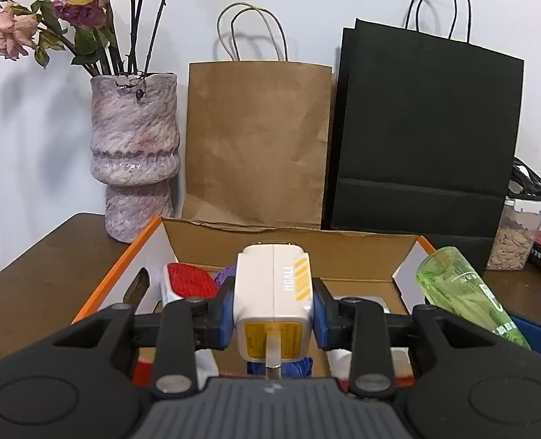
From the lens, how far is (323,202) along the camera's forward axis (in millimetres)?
458

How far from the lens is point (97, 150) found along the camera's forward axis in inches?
15.83

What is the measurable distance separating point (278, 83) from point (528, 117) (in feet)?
1.456

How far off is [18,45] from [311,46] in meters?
0.403

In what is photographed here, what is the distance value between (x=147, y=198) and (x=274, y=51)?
0.280 metres

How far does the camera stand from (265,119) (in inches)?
17.02

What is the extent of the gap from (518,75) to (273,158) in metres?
0.359

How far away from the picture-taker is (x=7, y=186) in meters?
0.575

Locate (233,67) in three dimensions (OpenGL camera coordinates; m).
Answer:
(-0.050, 0.204, -0.425)

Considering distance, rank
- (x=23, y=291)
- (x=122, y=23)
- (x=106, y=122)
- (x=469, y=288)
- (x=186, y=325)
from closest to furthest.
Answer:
(x=186, y=325) < (x=469, y=288) < (x=23, y=291) < (x=106, y=122) < (x=122, y=23)

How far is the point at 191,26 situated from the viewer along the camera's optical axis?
1.458 ft

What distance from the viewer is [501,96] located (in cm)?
34.7

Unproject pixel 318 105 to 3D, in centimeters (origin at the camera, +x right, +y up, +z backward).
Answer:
(6.3, 14.8, -42.5)

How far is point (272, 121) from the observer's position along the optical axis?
0.432 m

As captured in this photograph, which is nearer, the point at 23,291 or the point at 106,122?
the point at 23,291

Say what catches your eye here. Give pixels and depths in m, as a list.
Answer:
- brown paper bag (257, 143): 0.441 m
- white charger (271, 288): 0.133 m
- bottle (467, 293): 0.149 m
- open cardboard box (367, 250): 0.404 m
- black paper bag (427, 124): 0.376 m
- brown table (25, 284): 0.336 m

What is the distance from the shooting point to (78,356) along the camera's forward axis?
64 millimetres

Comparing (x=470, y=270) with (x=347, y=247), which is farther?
(x=347, y=247)
